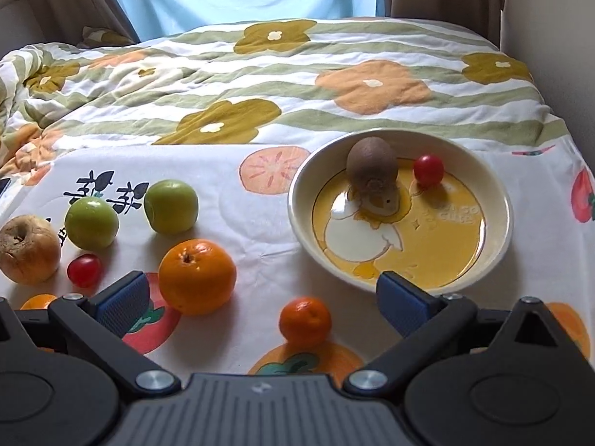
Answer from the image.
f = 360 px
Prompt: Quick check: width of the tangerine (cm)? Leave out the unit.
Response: 3.7

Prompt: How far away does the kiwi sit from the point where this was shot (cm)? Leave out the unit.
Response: 32.1

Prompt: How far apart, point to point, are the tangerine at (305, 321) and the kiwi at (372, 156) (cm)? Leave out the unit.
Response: 16.6

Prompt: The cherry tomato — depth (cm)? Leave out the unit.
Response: 31.8

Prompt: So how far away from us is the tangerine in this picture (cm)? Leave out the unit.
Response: 23.0

